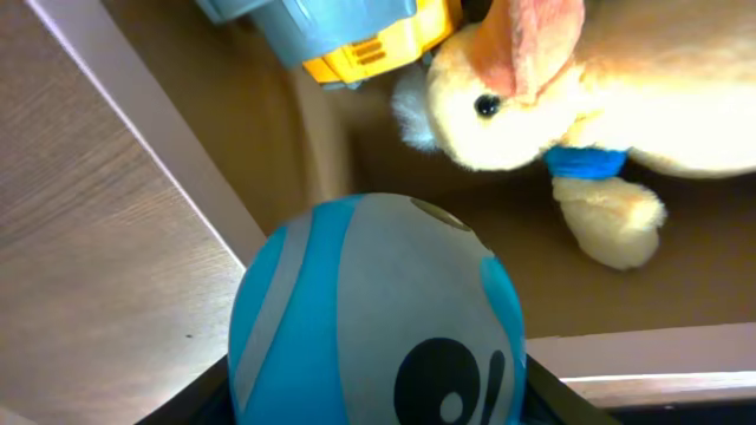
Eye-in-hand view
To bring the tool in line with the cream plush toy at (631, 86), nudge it right.
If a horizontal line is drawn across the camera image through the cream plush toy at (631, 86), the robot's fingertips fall below it.
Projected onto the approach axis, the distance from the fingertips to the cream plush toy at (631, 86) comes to 1.5in.
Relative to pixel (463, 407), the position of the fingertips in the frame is higher.
